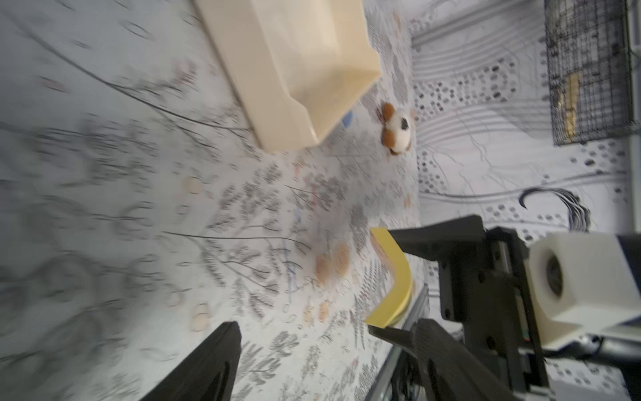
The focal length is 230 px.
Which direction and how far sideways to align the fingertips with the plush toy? right 0.131 metres
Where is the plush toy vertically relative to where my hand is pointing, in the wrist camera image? up 0.009 metres
